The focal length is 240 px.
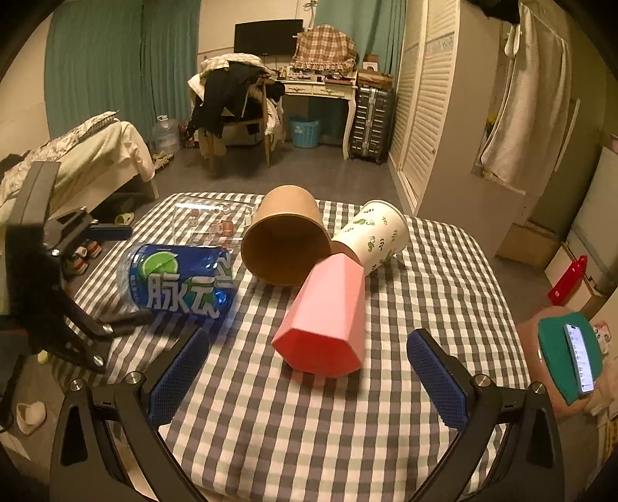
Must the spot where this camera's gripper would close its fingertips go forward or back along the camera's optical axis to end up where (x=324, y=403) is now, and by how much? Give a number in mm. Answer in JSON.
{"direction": "forward", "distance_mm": 32}

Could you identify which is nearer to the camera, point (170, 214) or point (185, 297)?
point (185, 297)

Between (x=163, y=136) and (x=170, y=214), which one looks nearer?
(x=170, y=214)

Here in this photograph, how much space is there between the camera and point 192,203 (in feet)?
0.806

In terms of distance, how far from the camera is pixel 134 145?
3.283ft

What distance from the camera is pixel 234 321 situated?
21.3cm

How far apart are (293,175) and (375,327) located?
1.637 meters

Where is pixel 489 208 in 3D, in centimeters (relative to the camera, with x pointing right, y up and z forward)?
(92.6, 25.8, 94.8)

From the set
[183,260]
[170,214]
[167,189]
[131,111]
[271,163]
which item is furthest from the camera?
[131,111]

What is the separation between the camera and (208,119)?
4.015 ft

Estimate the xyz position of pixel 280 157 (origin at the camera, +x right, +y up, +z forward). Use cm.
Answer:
(-24.9, 90.2, 197.2)

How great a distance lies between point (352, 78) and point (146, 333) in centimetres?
232.3

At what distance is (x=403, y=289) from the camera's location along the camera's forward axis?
253 millimetres

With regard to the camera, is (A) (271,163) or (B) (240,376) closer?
(B) (240,376)

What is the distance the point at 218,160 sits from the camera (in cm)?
177.4

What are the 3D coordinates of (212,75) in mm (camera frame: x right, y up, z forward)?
(-582, 1106, 1033)

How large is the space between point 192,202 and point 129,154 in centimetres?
128.6

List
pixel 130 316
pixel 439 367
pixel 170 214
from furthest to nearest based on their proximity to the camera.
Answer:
pixel 170 214 → pixel 130 316 → pixel 439 367

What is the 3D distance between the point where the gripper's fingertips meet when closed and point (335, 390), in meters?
0.083

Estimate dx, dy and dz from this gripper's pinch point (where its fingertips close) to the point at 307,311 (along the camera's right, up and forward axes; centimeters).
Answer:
(-0.2, 0.1, 3.0)

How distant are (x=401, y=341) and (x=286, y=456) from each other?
144 mm

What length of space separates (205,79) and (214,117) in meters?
0.298

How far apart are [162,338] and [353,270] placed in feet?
0.632

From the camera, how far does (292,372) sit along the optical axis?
18.1 centimetres

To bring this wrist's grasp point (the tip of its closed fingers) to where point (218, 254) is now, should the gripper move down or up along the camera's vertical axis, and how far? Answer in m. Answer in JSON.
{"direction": "up", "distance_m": 0.040}

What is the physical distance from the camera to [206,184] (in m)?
1.546

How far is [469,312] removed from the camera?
0.228 m
